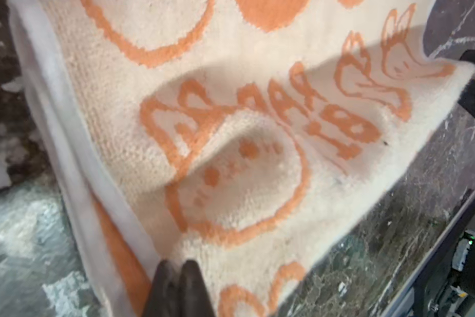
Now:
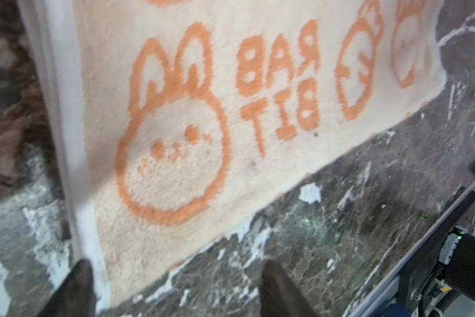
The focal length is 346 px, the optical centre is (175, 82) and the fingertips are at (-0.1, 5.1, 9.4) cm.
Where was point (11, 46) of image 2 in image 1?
[23, 142]
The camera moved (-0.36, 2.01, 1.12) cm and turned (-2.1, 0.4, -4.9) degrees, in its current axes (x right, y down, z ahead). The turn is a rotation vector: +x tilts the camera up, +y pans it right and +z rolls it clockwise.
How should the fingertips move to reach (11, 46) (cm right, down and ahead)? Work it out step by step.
Same point in image 1: (23, 142)
Lens distortion: small, but non-square pixels can throw off triangulation
Depth by eye ≈ 10.2 cm
Right of the camera = (x - centre x) × depth / focal length = (11 - 175) × 10.2 / 346 = -4.8 cm
Down from the camera = (y - centre y) × depth / focal length = (46 - 82) × 10.2 / 346 = -1.1 cm
Offset = (right, down, depth) - fingertips = (-4.8, -1.1, 10.2) - (-0.1, 5.1, 9.4) = (-4.7, -6.2, 0.8) cm
Between the fingers? no
